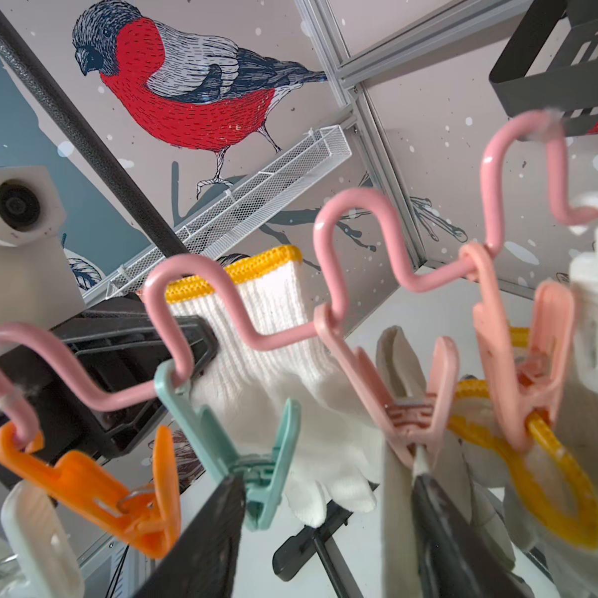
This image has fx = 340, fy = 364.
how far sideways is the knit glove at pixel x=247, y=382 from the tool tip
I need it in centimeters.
3.6 cm to the left.
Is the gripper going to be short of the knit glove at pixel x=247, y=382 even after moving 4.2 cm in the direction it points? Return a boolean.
True
